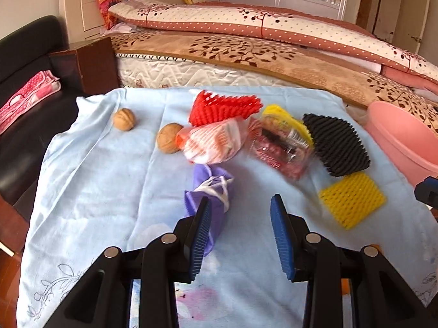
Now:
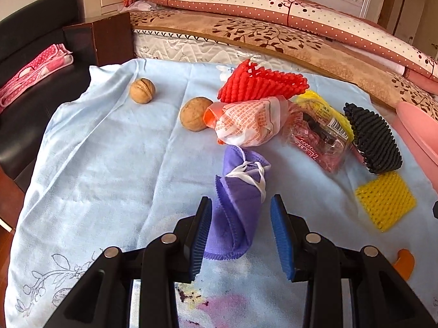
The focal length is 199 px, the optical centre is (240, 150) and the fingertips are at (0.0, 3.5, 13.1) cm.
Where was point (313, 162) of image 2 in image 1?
[276, 171]
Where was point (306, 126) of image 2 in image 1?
[266, 140]
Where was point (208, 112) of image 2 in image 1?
[178, 137]
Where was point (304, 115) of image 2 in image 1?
[263, 131]
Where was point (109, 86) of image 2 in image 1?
[96, 117]
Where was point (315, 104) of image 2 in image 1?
[274, 119]
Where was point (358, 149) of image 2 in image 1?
[316, 156]
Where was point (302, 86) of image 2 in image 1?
[257, 106]
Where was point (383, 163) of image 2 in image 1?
[343, 166]
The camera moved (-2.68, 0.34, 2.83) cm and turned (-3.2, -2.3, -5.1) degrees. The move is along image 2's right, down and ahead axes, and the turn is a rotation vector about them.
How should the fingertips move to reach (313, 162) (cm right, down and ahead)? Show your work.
In image 1: (276, 171)
Lens distortion: too large to triangulate
Depth ≈ 19.1 cm
Right of the camera ≈ 7.4 cm
Down from the camera ≈ 1.2 cm
Offset = (right, down, depth) - fingertips = (7.4, 1.2, 19.1) - (0.0, 3.5, 13.1) = (7.4, -2.3, 6.0) cm
Would closing now pinch that exact spot? no
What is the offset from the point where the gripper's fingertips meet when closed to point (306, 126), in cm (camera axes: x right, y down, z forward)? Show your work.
In image 1: (266, 140)
Lens distortion: too large to triangulate
Depth ≈ 18.9 cm
Right of the camera ≈ 6.5 cm
Down from the camera ≈ -2.4 cm
Offset = (right, down, depth) - fingertips = (6.5, -2.4, 18.9) - (0.0, 3.5, 13.1) = (6.5, -5.9, 5.8) cm
Would closing now pinch that exact spot? no
